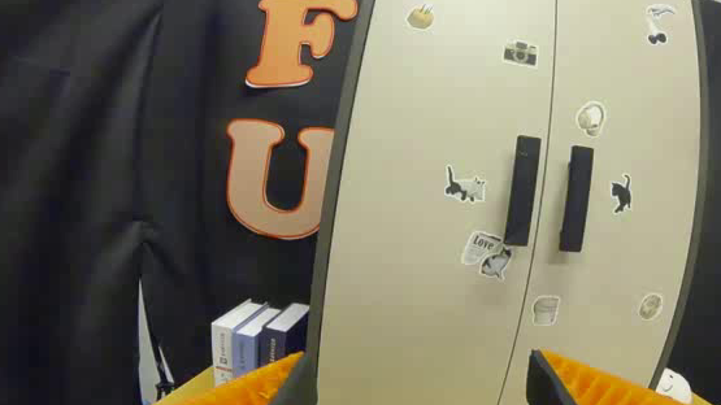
### Estimate the distance from the camera to point 234,238.
A: 597 millimeters
B: 1042 millimeters
B

### Which is the more distant of point 363,203 and point 129,144?
A: point 129,144
B: point 363,203
A

### hey which is further back, point 695,87 or point 700,318
A: point 695,87
B: point 700,318
B

### Please tell me the depth of point 356,288 as seen from the camera.
A: 1020 millimeters
B: 2030 millimeters
C: 513 millimeters
D: 4038 millimeters
C

### distance from camera to point 320,17?
A: 563 millimeters
B: 1657 millimeters
C: 966 millimeters
C

### Length of the straight line joining point 129,144 and point 363,203?
A: 1426 millimeters
B: 789 millimeters
B

